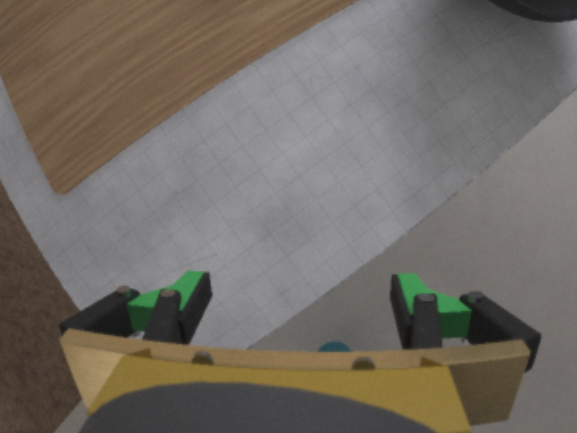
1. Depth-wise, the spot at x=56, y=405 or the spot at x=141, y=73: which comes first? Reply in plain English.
Out of the spot at x=56, y=405 and the spot at x=141, y=73, closest to the camera is the spot at x=141, y=73.
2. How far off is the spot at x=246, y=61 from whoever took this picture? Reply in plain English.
The z-distance from the camera to the spot at x=246, y=61 is 10.0 inches.
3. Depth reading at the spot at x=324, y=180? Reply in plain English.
Seen from the camera, the spot at x=324, y=180 lies at a depth of 10.4 inches.
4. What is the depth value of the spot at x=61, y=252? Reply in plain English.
The depth of the spot at x=61, y=252 is 10.4 inches.
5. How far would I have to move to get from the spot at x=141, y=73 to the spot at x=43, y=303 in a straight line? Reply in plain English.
In the real scene, the spot at x=141, y=73 and the spot at x=43, y=303 are separated by 22.1 inches, point to point.
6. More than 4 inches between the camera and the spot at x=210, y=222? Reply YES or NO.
YES.
